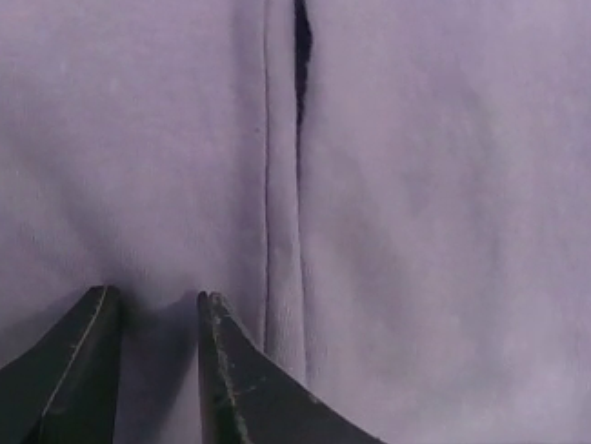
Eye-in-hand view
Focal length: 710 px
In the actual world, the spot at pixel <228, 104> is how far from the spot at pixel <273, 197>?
23 millimeters
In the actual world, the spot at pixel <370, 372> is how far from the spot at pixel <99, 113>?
93 millimeters
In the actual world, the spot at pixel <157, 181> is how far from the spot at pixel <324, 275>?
47 millimeters
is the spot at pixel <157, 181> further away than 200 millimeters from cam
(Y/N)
N
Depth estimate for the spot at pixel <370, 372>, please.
181 millimeters
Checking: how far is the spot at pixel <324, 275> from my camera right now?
170 millimeters
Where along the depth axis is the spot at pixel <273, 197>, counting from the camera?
160 millimeters
